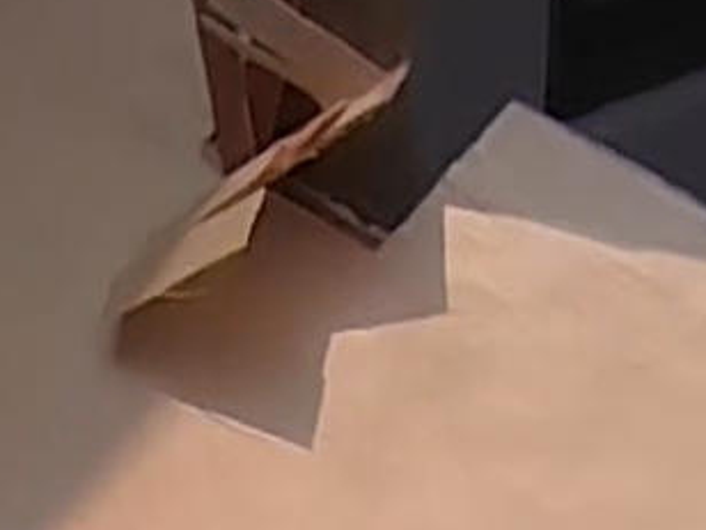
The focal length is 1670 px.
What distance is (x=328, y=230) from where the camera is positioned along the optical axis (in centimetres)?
57.1

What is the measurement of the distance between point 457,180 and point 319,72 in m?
0.061

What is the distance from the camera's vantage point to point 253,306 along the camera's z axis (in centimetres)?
56.2

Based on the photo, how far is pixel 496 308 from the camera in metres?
0.536

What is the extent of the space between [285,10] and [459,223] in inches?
3.56

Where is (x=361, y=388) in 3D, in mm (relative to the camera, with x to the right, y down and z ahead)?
(3, 40, 535)

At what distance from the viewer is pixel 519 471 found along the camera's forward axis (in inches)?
19.88

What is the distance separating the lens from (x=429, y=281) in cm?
55.0

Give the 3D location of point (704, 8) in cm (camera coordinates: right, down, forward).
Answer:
(37.1, -27.1, 179.7)

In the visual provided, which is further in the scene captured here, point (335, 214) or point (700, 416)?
point (335, 214)

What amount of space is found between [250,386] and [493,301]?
0.275 ft

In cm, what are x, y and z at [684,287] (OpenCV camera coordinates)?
(10.1, 0.7, 51.8)

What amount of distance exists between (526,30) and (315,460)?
97.9 centimetres

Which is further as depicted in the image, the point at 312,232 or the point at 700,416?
the point at 312,232

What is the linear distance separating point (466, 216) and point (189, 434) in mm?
117

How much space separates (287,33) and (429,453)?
14.5 centimetres

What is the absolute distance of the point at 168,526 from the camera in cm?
52.9

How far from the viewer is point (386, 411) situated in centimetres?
52.9

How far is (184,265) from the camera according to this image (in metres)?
0.525

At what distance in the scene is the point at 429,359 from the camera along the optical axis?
53.5 centimetres
